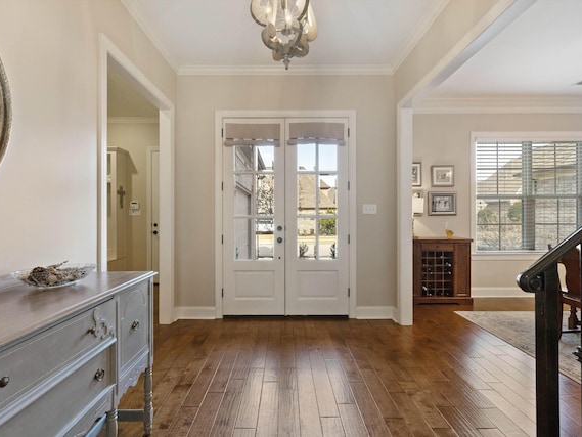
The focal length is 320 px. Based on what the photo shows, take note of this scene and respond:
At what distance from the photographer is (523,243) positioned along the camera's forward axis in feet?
16.0

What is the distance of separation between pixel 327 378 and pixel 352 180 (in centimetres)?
212

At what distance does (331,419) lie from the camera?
1.84 metres

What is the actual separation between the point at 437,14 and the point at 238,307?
3377 mm

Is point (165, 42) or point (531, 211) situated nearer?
point (165, 42)

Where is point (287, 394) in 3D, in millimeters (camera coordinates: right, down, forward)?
(-21, 1139, 2074)

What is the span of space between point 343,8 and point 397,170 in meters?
1.70

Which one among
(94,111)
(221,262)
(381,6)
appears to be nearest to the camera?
(94,111)

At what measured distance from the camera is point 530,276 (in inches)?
42.7

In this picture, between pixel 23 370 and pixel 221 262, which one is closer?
pixel 23 370

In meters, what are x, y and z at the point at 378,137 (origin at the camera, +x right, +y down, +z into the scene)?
(1.00, -0.92, 3.67)

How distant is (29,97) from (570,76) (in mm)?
5416

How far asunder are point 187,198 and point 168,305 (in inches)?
47.2

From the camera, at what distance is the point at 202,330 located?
3.27 metres

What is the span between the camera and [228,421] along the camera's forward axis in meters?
1.80

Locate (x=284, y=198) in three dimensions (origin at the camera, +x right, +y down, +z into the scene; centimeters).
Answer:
(-7, -23, 367)

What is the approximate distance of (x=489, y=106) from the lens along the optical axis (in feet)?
15.5

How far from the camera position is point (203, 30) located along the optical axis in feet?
9.52

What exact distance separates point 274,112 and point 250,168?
70cm

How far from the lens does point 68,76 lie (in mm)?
1767

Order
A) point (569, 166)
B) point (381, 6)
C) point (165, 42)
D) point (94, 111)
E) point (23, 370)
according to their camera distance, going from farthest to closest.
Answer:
point (569, 166)
point (165, 42)
point (381, 6)
point (94, 111)
point (23, 370)

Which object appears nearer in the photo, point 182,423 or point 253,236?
point 182,423

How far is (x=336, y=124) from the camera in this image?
3.64m
